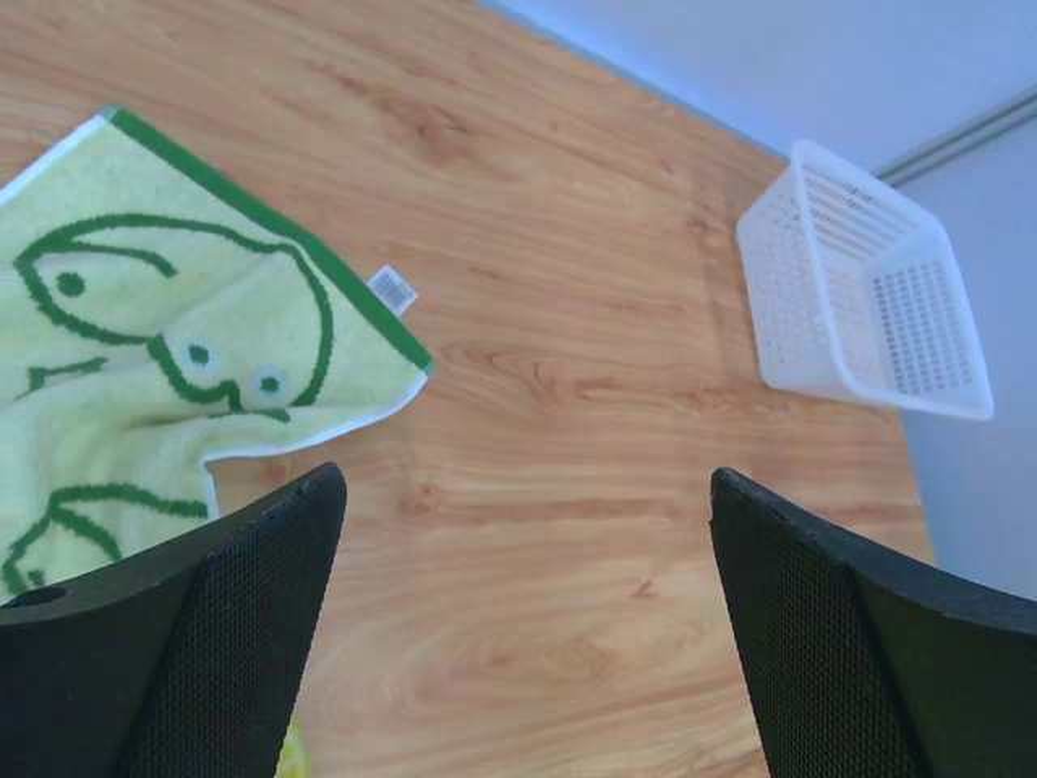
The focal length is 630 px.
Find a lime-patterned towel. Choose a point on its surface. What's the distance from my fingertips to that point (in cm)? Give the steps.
Where the fingertips would meet: at (524, 480), depth ~ 14.9 cm
Lime-patterned towel: at (185, 331), depth ~ 31.9 cm
Forward = object depth - fingertip depth = 31.9 - 14.9 = 17.0 cm
Right of the fingertips ~ -17.4 cm
Down from the fingertips ~ -5.2 cm
Total distance = sqrt(forward**2 + right**2 + down**2) = sqrt(17.0**2 + (-17.4)**2 + (-5.2)**2) = 24.9 cm
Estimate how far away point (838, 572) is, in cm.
8.6
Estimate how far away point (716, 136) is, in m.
0.731
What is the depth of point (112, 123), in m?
0.338
